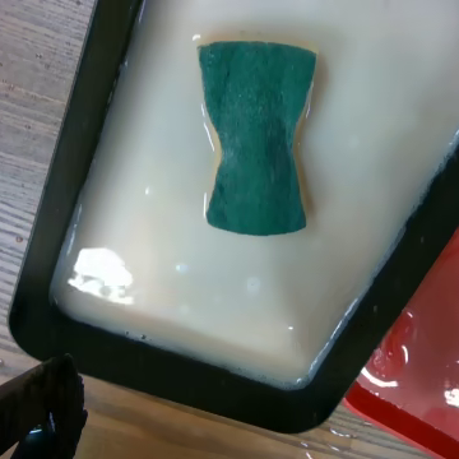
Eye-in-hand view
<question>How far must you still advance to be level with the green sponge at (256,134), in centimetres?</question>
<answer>13.4 centimetres more.</answer>
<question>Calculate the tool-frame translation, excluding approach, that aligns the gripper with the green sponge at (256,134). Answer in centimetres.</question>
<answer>It's 1.6 centimetres left and 2.5 centimetres up.</answer>
